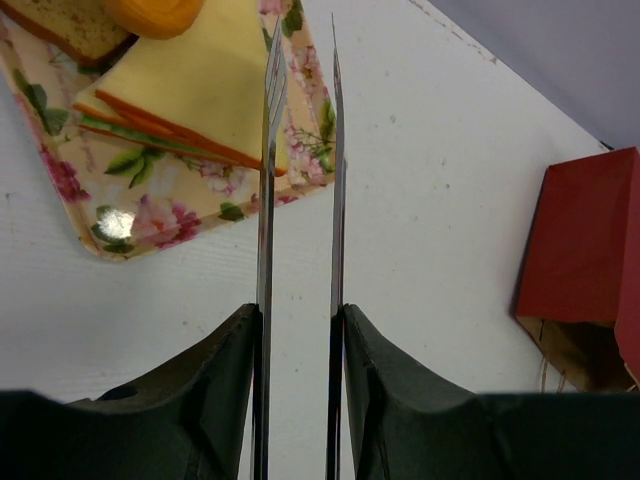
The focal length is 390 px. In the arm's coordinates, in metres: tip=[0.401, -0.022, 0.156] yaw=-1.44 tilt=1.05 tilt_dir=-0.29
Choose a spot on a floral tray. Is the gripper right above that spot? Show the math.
Floral tray: pixel (136, 200)
Where the gripper would land: (186, 291)
Gap right in the image ≈ -0.035 m
Gap up in the image ≈ 0.059 m
Image right, in the arm's axes = (cos(yaw), sin(yaw)) = (cos(-1.44), sin(-1.44)) = (0.130, -0.991)
Image up, in the arm's axes = (-sin(yaw), cos(yaw)) = (0.991, 0.130)
Move = gap right × image right + gap up × image up = -0.035 × (0.130, -0.991) + 0.059 × (0.991, 0.130) = (0.054, 0.042) m
New position = tip + move = (0.401, -0.022) + (0.054, 0.042) = (0.455, 0.020) m
Distance to move = √(0.054² + 0.042²) = 0.068 m
Lined up (within 0.02 m)? 0.068 ≥ 0.02, so no
